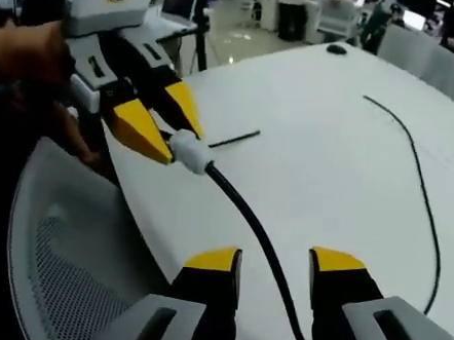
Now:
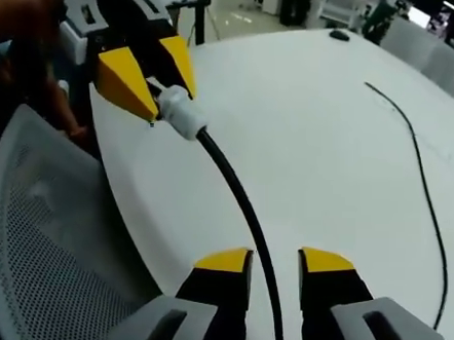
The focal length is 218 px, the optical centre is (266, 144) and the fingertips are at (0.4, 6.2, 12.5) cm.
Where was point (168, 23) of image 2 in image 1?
[171, 68]
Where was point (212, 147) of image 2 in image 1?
[219, 178]
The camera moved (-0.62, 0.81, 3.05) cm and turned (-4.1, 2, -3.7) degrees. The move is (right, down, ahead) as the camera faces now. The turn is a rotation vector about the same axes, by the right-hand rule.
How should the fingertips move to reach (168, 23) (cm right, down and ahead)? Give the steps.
Same point in image 1: (171, 68)
Lens distortion: too large to triangulate
Estimated depth: about 13.1 cm
Right of the camera: about -7.2 cm
Down from the camera: about -9.0 cm
From the fingertips = (right, down, depth) - fingertips = (-7.2, -9.0, 13.1) - (0.4, 6.2, 12.5) = (-7.6, -15.2, 0.6) cm
If I closed now, would that point be between the fingertips? no
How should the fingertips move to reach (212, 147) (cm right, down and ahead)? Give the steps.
Same point in image 1: (219, 178)
Lens distortion: small
Corrected for the turn = (219, 178) rotated by (4.1, -2, 3.7) degrees = (210, 159)
Disparity in y = 159 - 147 = 12 px
Pixels from centre = 159 - 144 = 15 px
Depth = (focal length * move down - pixels from centre * move ahead) / disparity = (218 * 0.81 - 15 * 3.05) / 12 = (176.58 - 45.75) / 12 = 130.83 / 12 = 10.9 cm
Right of the camera = (x - centre x) * depth / focal length = (212 - 266) * 10.9 / 218 = -2.7 cm
Down from the camera = (y - centre y) * depth / focal length = (147 - 144) * 10.9 / 218 = 0.2 cm
From the fingertips = (right, down, depth) - fingertips = (-2.7, 0.2, 10.9) - (0.4, 6.2, 12.5) = (-3.1, -6.0, -1.6) cm
If I closed now, would that point be between the fingertips? no
